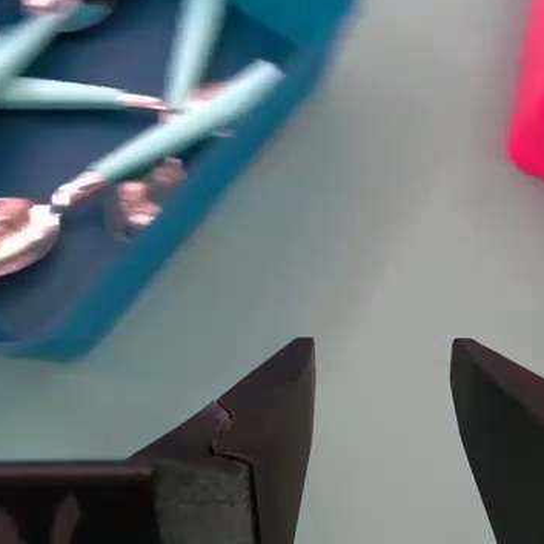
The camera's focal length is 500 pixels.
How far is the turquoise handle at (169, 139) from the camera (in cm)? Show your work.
Physical size: about 10.9 cm
Opposite edges: (106, 179), (279, 70)
Size in pixels = sqrt((279 - 106)^2 + (179 - 70)^2) = 204 px
Distance from the camera = focal length * physical size / size in pixels = 500 * 10.9 / 204 = 26.7 cm
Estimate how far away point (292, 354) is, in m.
0.095
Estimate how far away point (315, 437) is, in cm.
23.4
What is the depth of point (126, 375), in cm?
22.6
